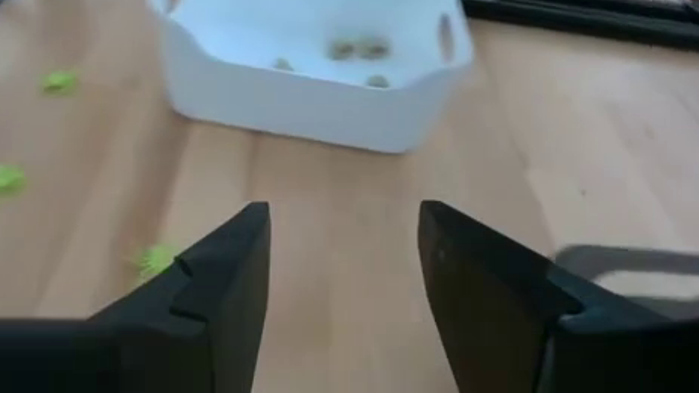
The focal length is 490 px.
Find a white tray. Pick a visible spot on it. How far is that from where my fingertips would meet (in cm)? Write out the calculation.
Where the fingertips would meet: at (343, 219), depth ≈ 10.9 cm
White tray: at (305, 121), depth ≈ 32.1 cm
Forward = object depth - fingertip depth = 32.1 - 10.9 = 21.2 cm
Right of the fingertips ≈ -0.4 cm
Down from the fingertips ≈ -2.7 cm
Distance = sqrt(forward^2 + right^2 + down^2) = sqrt(21.2^2 + (-0.4)^2 + (-2.7)^2) = 21.4 cm
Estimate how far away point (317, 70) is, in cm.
39.2
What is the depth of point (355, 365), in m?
0.232
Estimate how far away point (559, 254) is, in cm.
19.3
